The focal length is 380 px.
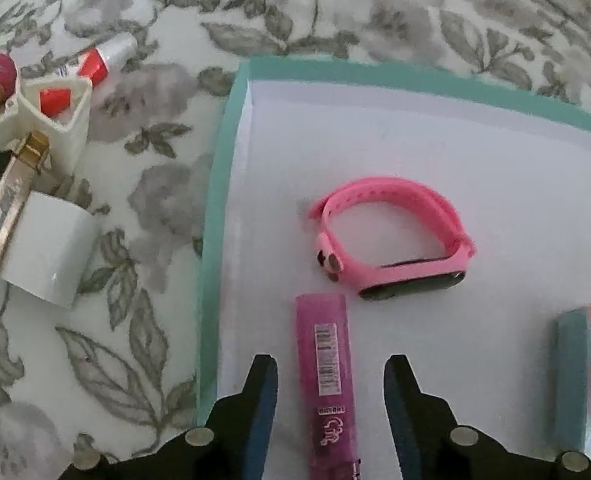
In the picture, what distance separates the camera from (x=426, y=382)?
5.54 inches

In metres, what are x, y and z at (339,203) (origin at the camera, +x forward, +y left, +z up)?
(0.157, -0.018, 0.015)

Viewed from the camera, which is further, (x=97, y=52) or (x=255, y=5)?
(x=255, y=5)

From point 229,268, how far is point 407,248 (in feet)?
0.250

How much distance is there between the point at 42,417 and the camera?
0.133m

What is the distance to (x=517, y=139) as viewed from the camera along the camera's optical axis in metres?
0.184

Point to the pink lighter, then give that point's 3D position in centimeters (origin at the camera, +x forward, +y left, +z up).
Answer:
(326,395), at (12.9, -1.1, -5.6)

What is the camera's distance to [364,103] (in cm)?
18.2

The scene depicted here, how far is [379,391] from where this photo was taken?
13.9 centimetres

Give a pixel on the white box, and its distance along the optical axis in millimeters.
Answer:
(49, 253), 133 millimeters

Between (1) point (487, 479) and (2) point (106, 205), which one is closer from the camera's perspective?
(1) point (487, 479)

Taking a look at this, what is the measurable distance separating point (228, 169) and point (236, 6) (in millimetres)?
147

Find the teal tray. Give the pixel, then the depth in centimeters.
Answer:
(212, 228), 13.4 centimeters

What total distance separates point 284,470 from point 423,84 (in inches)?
7.20

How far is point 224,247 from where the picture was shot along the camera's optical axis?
152 mm

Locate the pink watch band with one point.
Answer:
(390, 247)

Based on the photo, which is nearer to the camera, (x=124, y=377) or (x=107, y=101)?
(x=124, y=377)

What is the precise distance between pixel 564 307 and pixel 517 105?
0.109 meters

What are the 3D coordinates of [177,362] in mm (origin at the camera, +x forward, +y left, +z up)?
(145, 49, -49)

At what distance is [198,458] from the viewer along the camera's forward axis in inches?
2.67

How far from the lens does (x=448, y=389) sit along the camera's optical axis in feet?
0.458
